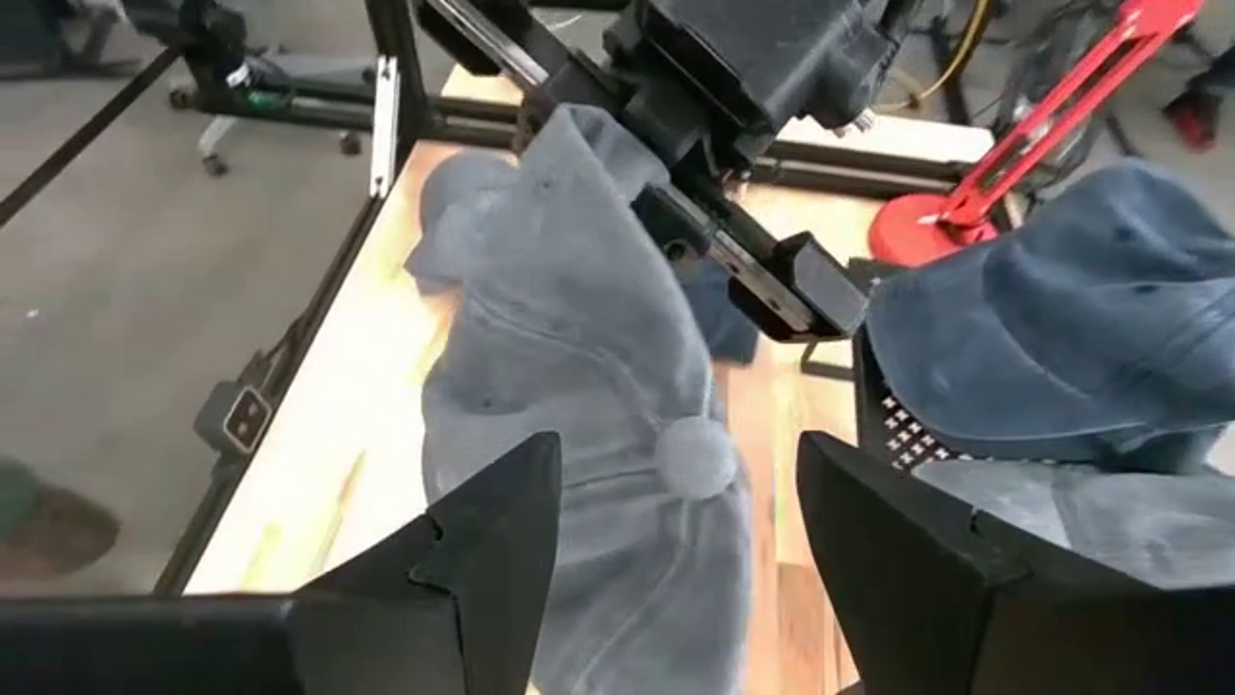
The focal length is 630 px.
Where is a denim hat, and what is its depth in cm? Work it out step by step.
Position in the image: (1052, 338)
Endpoints: (1050, 201), (1050, 458)
Apparent size = 458 − 201 = 257 px
Actual size ≈ 16.4 cm
Distance from the camera = focal length × actual size / apparent size = 630 × 16.4 / 257 = 40.2 cm
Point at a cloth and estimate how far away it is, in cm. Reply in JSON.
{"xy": [1147, 522], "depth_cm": 32.3}
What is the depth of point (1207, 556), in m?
0.30
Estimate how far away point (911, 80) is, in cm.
255.1
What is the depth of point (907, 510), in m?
0.07
